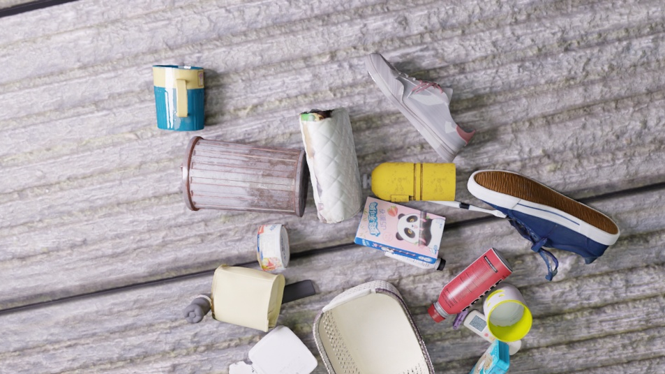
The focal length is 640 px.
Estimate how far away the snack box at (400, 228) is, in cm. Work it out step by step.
Opposite edges: (355, 237), (445, 263)
Actual span parallel to the image plane ~ 17.3 cm
Apparent span = sqrt((445 - 355)**2 + (263 - 237)**2) = 94 px
Distance = focal length * actual span / apparent span = 640 * 17.3 / 94 = 117.8 cm
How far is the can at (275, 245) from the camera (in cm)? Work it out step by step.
Opposite edges: (273, 224), (273, 272)
Actual span parallel to the image plane ~ 8.9 cm
Apparent span = 272 - 224 = 48 px
Distance = focal length * actual span / apparent span = 640 * 8.9 / 48 = 118.7 cm
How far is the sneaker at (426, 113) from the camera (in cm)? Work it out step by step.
Opposite edges: (372, 52), (460, 151)
Actual span parallel to the image plane ~ 22.8 cm
Apparent span = sqrt((460 - 372)**2 + (151 - 52)**2) = 132 px
Distance = focal length * actual span / apparent span = 640 * 22.8 / 132 = 110.5 cm
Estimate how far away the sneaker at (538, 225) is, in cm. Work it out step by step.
Opposite edges: (469, 177), (618, 238)
Actual span parallel to the image plane ~ 29.4 cm
Apparent span = sqrt((618 - 469)**2 + (238 - 177)**2) = 161 px
Distance = focal length * actual span / apparent span = 640 * 29.4 / 161 = 116.9 cm
